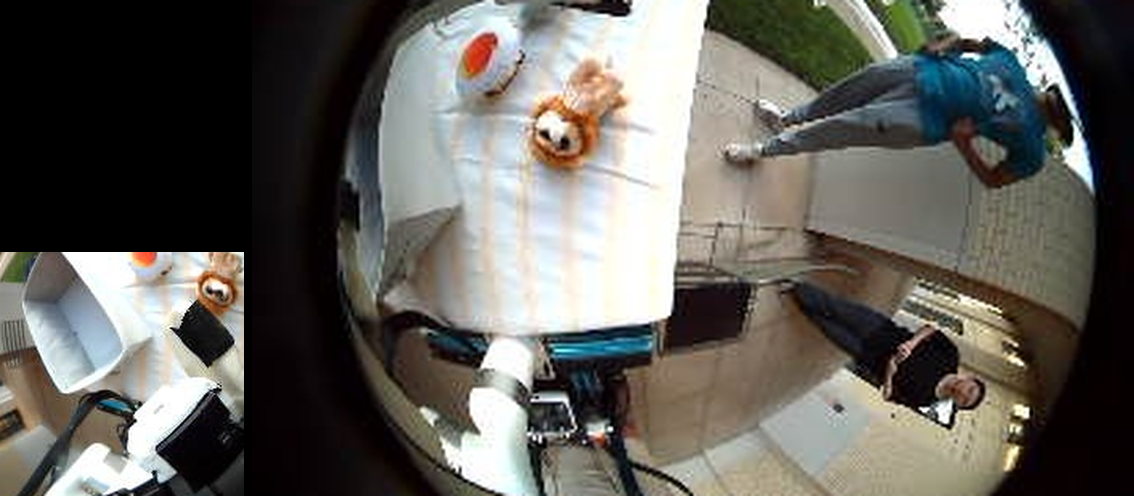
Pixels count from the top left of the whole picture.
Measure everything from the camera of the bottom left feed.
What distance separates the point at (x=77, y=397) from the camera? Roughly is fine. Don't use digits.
One hundred eighty-six centimetres
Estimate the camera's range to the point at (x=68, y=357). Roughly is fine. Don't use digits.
Thirty-four centimetres
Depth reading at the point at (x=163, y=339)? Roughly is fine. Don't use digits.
Twenty-nine centimetres
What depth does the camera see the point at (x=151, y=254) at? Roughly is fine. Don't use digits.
Seventeen centimetres
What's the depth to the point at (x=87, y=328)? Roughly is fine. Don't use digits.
Thirty-six centimetres
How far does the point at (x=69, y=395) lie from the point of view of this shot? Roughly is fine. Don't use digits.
One hundred ninety-six centimetres
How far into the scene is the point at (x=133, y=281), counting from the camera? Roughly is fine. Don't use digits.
Twenty-six centimetres
